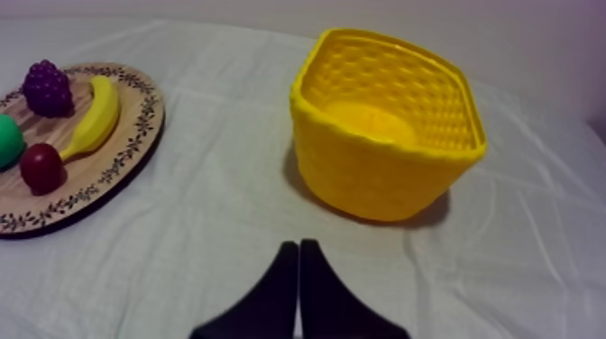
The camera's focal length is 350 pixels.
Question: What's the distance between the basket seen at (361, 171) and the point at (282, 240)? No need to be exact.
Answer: Looks like 9 centimetres.

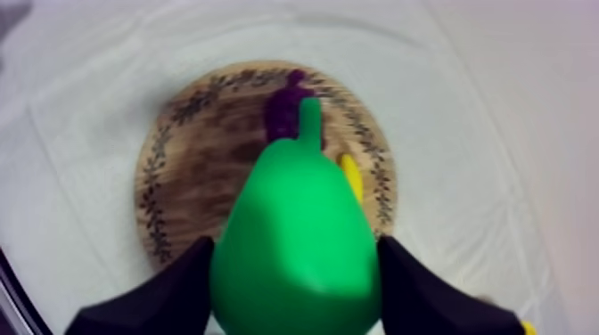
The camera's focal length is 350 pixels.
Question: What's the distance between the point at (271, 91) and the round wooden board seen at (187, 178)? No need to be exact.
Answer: Looks like 14 centimetres.

